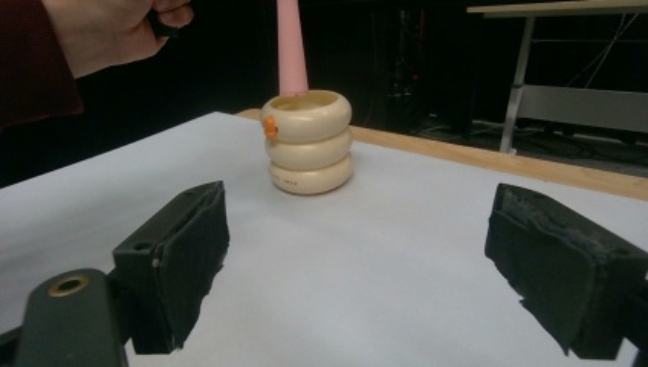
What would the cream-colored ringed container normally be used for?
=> It is normally used for holding upright items such as pens or brushes.
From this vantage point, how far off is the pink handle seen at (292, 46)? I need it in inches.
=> about 13.2 inches
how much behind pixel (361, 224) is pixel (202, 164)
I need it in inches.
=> about 6.0 inches
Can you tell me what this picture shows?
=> A cream ringed holder and a pink tapered object sit near the edge of a white-covered table, with dark gripper jaws in the foreground and a person's hand at the upper left.
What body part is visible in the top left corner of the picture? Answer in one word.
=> Hand
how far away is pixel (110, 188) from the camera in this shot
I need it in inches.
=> about 17.3 inches
